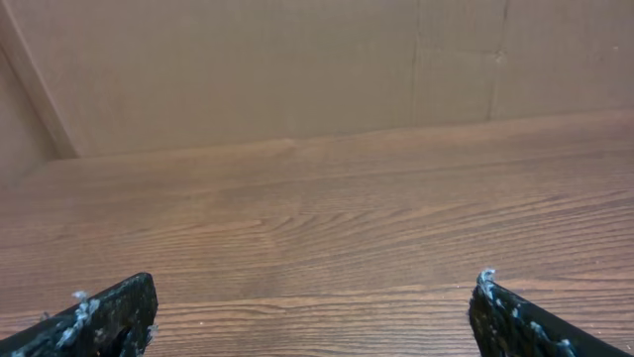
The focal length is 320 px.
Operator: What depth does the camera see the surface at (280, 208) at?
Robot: Looks like 42.7 centimetres.
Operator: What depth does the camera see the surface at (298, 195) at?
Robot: Looks like 44.9 centimetres.
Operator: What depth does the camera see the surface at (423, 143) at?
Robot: Looks like 55.2 centimetres.
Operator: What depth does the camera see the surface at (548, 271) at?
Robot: Looks like 29.7 centimetres.
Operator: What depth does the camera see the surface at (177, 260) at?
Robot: Looks like 36.1 centimetres.
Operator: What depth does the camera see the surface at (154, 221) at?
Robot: Looks like 43.0 centimetres.
